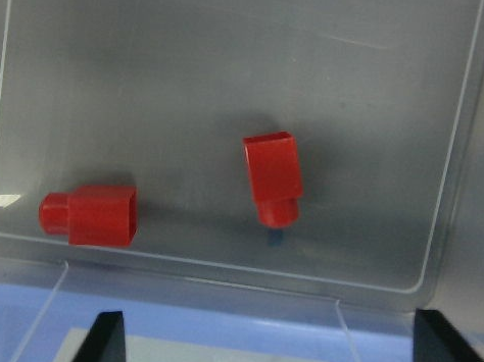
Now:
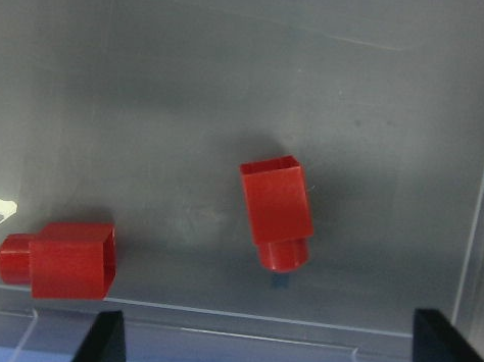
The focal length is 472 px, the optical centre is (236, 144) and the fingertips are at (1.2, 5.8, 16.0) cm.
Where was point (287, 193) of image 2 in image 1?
[283, 160]
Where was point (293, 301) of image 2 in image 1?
[286, 256]
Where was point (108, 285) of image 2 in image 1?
[132, 235]
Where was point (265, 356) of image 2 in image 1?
[261, 302]
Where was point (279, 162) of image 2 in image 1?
[276, 135]
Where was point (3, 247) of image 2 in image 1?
[45, 202]
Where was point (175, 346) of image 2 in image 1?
[185, 292]
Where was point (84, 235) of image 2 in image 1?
[112, 193]
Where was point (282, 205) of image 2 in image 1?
[278, 170]
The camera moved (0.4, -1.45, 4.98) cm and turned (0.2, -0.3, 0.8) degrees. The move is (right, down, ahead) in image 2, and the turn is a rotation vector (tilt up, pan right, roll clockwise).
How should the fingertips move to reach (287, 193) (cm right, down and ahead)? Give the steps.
Same point in image 1: (283, 160)
Lens distortion: small
Corrected for the turn = (283, 160) rotated by (-0.2, 0.3, -0.8) degrees = (286, 161)
Parallax in y = 161 − 193 = -32 px
Pixels from centre = 161 − 144 = 17 px
Depth = (focal length × move down − pixels from centre × move ahead) / parallax = (472 × (-1.45) − 17 × 4.98) / (-32) = (-684.4 − 84.66) / (-32) = -769.06 / (-32) = 24.0 cm
Right of the camera = (x − centre x) × depth / focal length = (287 − 236) × 24.0 / 472 = 2.6 cm
Down from the camera = (y − centre y) × depth / focal length = (193 − 144) × 24.0 / 472 = 2.5 cm
Offset = (right, down, depth) − fingertips = (2.6, 2.5, 24.0) − (1.2, 5.8, 16.0) = (1.4, -3.3, 8.0) cm
Between the fingers? no
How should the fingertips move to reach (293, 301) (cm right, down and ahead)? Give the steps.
Same point in image 1: (286, 256)
Lens distortion: small
Corrected for the turn = (286, 256) rotated by (-0.2, 0.3, -0.8) degrees = (290, 257)
Parallax in y = 257 − 301 = -44 px
Pixels from centre = 257 − 144 = 113 px
Depth = (focal length × move down − pixels from centre × move ahead) / parallax = (472 × (-1.45) − 113 × 4.98) / (-44) = (-684.4 − 562.74) / (-44) = -1247.14 / (-44) = 28.3 cm
Right of the camera = (x − centre x) × depth / focal length = (293 − 236) × 28.3 / 472 = 3.4 cm
Down from the camera = (y − centre y) × depth / focal length = (301 − 144) × 28.3 / 472 = 9.4 cm
Offset = (right, down, depth) − fingertips = (3.4, 9.4, 28.3) − (1.2, 5.8, 16.0) = (2.2, 3.6, 12.3) cm
Between the fingers? no
